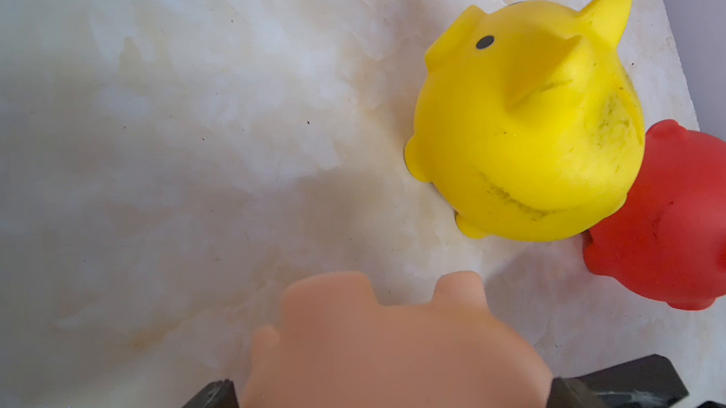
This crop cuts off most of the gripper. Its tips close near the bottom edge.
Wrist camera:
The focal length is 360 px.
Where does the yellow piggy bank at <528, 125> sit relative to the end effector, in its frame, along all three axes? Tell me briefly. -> Approximately 5.5cm right, 5.0cm up and 7.4cm forward.
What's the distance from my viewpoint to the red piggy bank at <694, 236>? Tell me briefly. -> Estimated at 21.9cm.
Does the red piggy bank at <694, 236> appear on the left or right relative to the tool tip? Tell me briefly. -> The red piggy bank at <694, 236>? right.
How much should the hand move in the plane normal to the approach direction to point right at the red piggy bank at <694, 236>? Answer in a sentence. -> You'd move 18.8cm right and 2.8cm down.
